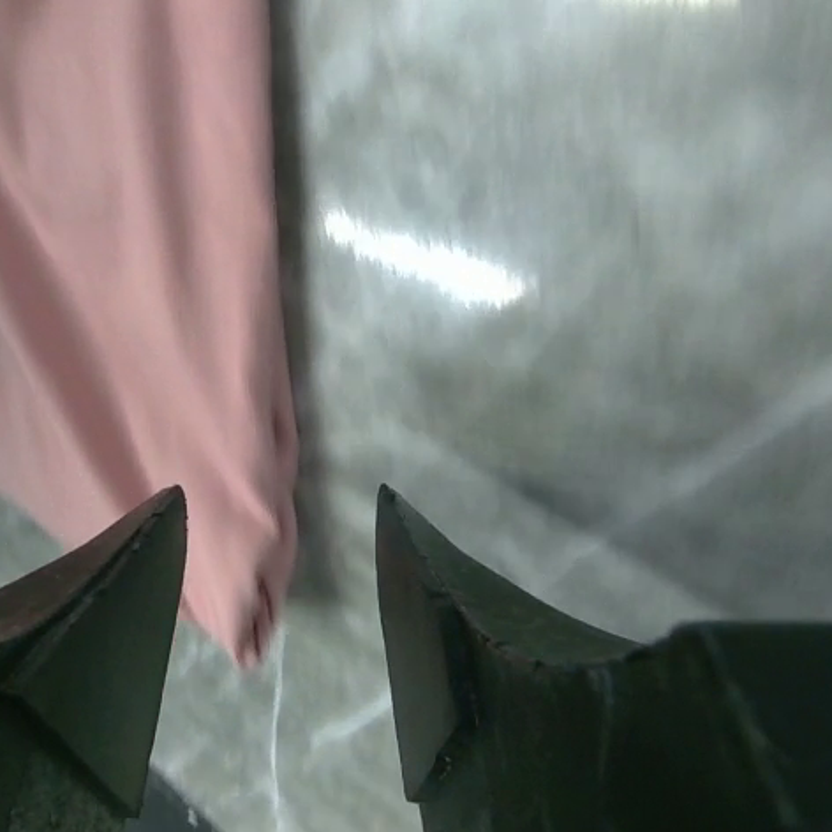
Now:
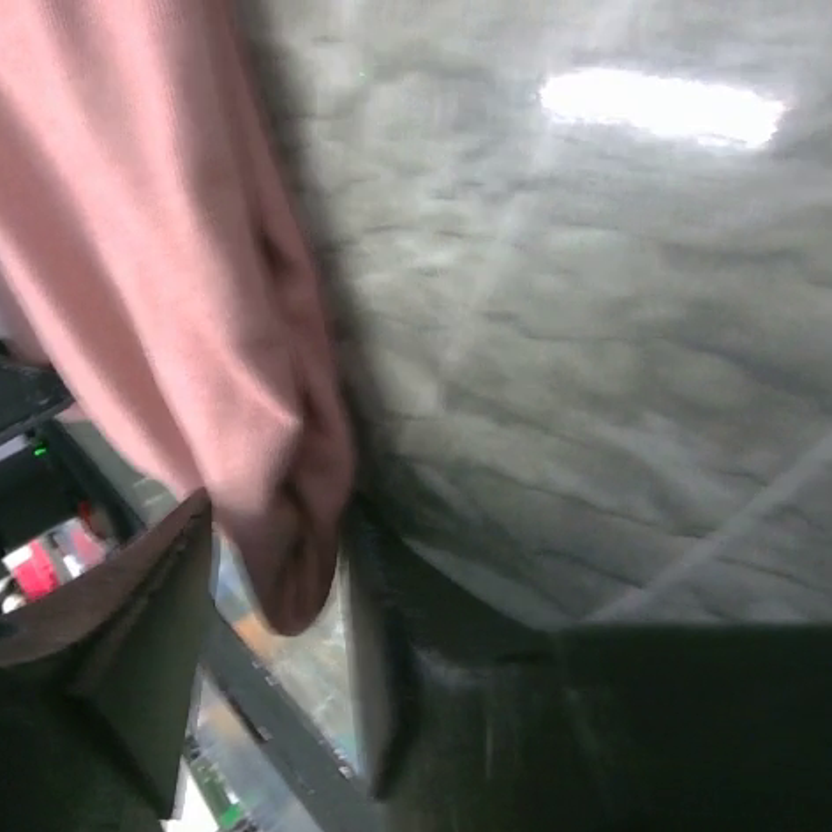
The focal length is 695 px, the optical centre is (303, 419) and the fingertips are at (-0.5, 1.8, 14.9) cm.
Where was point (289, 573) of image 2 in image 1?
[251, 639]
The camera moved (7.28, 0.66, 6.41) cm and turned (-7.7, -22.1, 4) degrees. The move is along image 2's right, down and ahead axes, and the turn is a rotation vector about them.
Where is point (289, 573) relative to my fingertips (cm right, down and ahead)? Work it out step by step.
In image 1: (251, 639)
Lens distortion: small
With the camera's turn undone = (251, 639) rotated by (7.7, 22.1, -4) degrees = (537, 541)
Parallax in x = 537 − 289 = 248 px
Pixels from centre = 537 − 303 = 234 px
Depth = (focal length × move right − pixels from centre × move ahead) / parallax = (695 × 7.28 − 234 × 6.41) / 248 = (5059.6 − 1499.94) / 248 = 3559.66 / 248 = 14.4 cm
Right of the camera = (x − centre x) × depth / focal length = (289 − 303) × 14.4 / 695 = -0.3 cm
Down from the camera = (y − centre y) × depth / focal length = (573 − 419) × 14.4 / 695 = 3.2 cm
Offset = (right, down, depth) − fingertips = (-0.3, 3.2, 14.4) − (-0.5, 1.8, 14.9) = (0.2, 1.4, -0.5) cm
Between the fingers? yes
